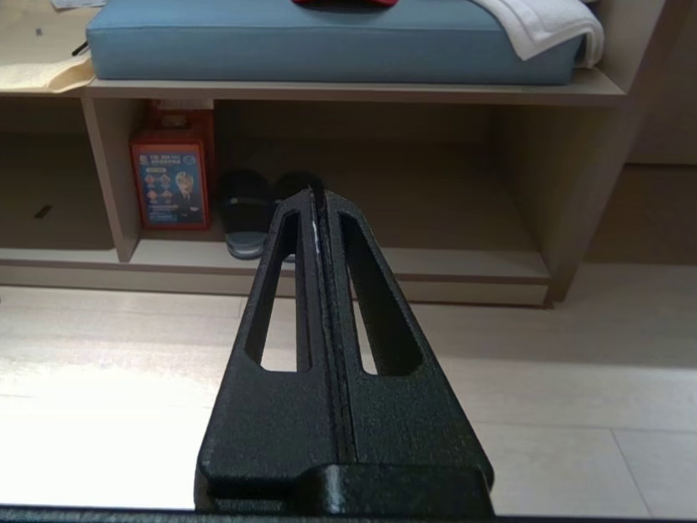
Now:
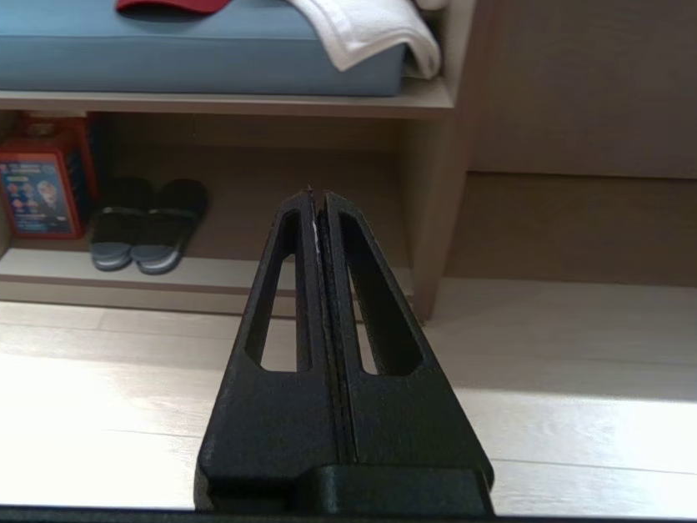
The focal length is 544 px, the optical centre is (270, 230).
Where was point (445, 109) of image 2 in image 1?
[618, 96]
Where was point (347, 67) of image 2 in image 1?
[530, 57]
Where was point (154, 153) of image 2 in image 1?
[255, 145]
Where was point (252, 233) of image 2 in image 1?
[375, 222]
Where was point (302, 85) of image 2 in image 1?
[479, 74]
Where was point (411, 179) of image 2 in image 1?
[534, 167]
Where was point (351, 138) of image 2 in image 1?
[449, 129]
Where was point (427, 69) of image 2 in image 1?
[591, 59]
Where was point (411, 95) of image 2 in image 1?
[579, 83]
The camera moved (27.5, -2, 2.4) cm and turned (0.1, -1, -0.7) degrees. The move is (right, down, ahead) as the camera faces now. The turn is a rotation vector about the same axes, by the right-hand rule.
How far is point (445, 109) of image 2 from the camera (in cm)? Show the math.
Same point in image 1: (618, 96)
Lens distortion: small
Without the rotation = (618, 96) rotated by (-0.1, 1, 0.7) degrees = (633, 100)
Shift in x = 633 − 445 = 188 px
Pixels from centre = 633 − 270 = 363 px
Depth = (focal length × move right − pixels from centre × move ahead) ÷ shift = (544 × 27.5 − 363 × 2.4) ÷ 188 = (14960 − 871.2) ÷ 188 = 14088.8 ÷ 188 = 74.9 cm
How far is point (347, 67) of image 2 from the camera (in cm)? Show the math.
Same point in image 1: (530, 57)
Lens distortion: small
Without the rotation = (530, 57) rotated by (-0.1, 1, 0.7) degrees = (544, 60)
Shift in x = 544 − 347 = 197 px
Pixels from centre = 544 − 270 = 274 px
Depth = (focal length × move right − pixels from centre × move ahead) ÷ shift = (544 × 27.5 − 274 × 2.4) ÷ 197 = (14960 − 657.6) ÷ 197 = 14302.4 ÷ 197 = 72.6 cm
